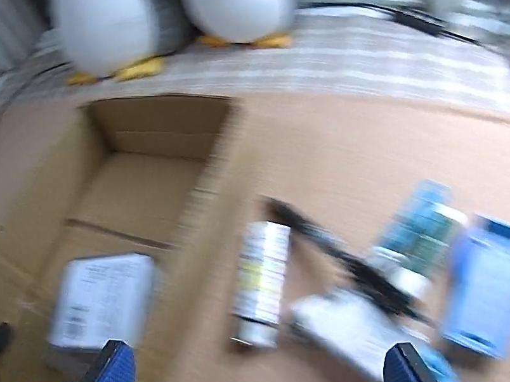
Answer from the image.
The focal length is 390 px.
**Question:** Measured horizontally, which is nearer the right border of the photo: the white packet seen at (x=350, y=329) or the white tube?
**Answer:** the white packet

**Question:** Which way do you tap the white tube, right or left in this view, to close the gap between it and the green-and-white packet seen at (x=429, y=246)?
**Answer:** right

**Question:** Drag the white packet seen at (x=350, y=329) horizontally toward the nearest side edge of the frame. Which of its sides is at the front, right or left?
**Answer:** right

